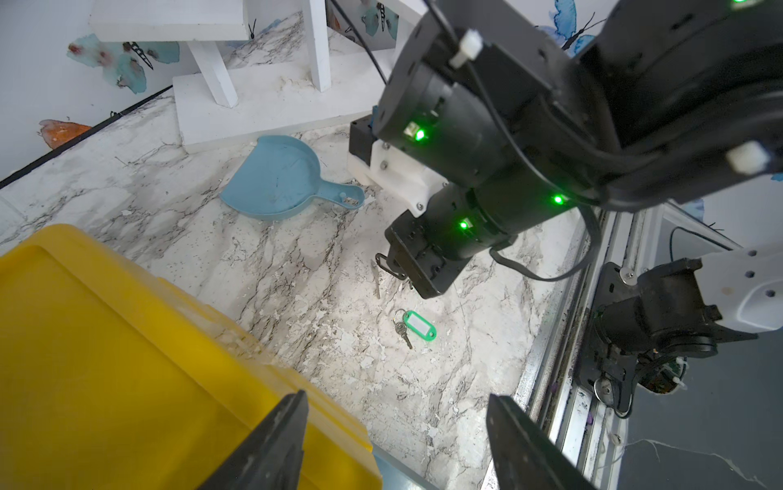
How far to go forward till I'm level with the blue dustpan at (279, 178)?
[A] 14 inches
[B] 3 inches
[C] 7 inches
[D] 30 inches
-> [A]
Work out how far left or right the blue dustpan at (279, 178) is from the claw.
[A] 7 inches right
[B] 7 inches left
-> [B]
